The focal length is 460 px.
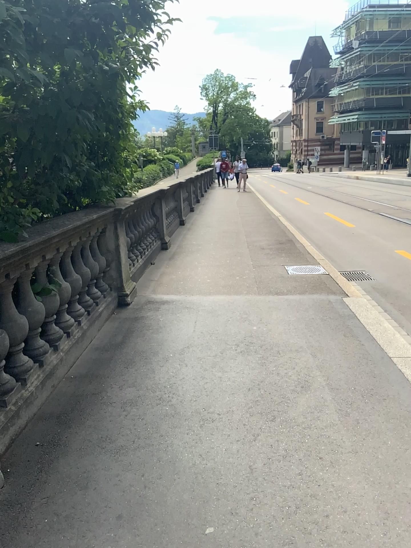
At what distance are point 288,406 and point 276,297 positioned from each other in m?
2.19

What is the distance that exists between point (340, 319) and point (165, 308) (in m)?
1.72

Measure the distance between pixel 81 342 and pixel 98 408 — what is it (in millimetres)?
900

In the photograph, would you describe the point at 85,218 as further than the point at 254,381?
Yes

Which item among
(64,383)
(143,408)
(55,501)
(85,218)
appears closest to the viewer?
(55,501)

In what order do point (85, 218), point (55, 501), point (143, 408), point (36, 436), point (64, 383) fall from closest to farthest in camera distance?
1. point (55, 501)
2. point (36, 436)
3. point (143, 408)
4. point (64, 383)
5. point (85, 218)

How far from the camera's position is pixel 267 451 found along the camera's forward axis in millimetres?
2375

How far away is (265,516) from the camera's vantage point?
195 cm

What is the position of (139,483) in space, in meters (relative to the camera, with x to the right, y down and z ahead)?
(-0.31, 1.02, 2.15)

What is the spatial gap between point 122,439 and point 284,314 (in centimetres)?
233

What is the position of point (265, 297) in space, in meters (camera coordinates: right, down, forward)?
(0.66, 0.32, 4.91)

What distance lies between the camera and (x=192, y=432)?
255 centimetres

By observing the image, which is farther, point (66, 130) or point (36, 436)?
point (66, 130)

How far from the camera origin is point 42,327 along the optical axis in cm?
300

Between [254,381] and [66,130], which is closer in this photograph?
[66,130]

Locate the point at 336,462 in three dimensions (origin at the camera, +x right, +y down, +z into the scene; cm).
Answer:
(66, 98, 229)

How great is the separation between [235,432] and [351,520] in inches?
30.7

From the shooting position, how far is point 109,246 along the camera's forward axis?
447 centimetres

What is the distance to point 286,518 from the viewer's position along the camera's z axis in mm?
1937

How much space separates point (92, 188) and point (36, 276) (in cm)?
139

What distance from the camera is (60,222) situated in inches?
127

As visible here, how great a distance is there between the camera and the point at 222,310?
14.9ft

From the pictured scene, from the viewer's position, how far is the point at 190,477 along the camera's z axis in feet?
7.18
